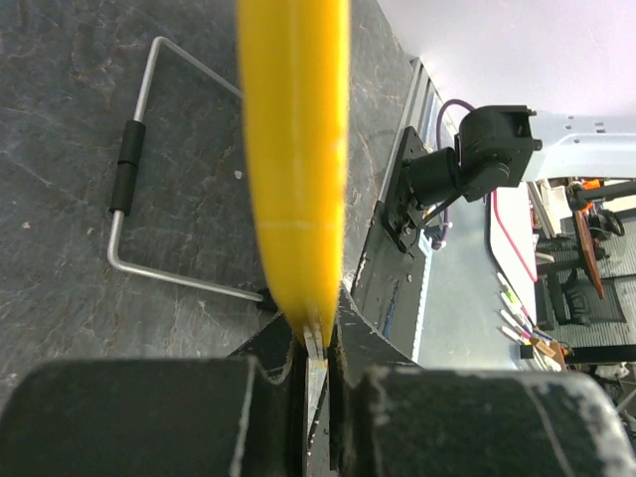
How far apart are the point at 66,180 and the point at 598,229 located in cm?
489.6

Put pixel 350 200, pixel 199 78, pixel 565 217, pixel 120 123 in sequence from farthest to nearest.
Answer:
pixel 565 217 → pixel 350 200 → pixel 199 78 → pixel 120 123

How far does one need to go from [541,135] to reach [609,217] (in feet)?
14.905

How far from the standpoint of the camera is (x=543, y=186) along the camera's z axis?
1368mm

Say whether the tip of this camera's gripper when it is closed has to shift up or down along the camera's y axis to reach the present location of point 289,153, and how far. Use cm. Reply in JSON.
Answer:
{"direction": "up", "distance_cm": 3.3}

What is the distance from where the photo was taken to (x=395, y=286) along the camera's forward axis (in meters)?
0.421

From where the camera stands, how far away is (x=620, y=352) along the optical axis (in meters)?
3.170

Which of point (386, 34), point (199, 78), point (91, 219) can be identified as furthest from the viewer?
point (386, 34)

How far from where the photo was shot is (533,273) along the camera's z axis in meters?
0.955

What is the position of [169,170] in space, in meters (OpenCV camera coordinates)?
(-0.095, -0.042, 0.237)

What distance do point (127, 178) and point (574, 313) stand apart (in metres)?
4.072

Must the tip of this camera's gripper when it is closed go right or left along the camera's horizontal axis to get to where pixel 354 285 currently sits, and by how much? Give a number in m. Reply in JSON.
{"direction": "right", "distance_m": 0.031}

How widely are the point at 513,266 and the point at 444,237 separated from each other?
1.207ft

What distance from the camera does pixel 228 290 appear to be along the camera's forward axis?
25.0cm

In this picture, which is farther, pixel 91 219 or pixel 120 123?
pixel 120 123

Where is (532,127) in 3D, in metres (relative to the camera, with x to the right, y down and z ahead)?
(0.221, -0.119, 0.411)

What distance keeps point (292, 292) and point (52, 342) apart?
151 mm

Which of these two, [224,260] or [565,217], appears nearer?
[224,260]

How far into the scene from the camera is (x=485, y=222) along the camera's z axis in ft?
2.554

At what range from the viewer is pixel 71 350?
17.5 cm

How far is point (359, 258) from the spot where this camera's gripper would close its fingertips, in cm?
23.7

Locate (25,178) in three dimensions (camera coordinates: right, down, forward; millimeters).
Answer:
(-136, -28, 176)

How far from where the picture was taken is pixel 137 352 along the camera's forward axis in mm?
198

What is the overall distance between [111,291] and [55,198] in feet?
0.170

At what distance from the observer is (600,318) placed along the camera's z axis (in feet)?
10.937

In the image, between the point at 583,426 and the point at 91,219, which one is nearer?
the point at 583,426

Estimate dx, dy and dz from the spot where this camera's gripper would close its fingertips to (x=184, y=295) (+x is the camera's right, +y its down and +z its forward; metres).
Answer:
(-0.079, 0.013, 0.077)
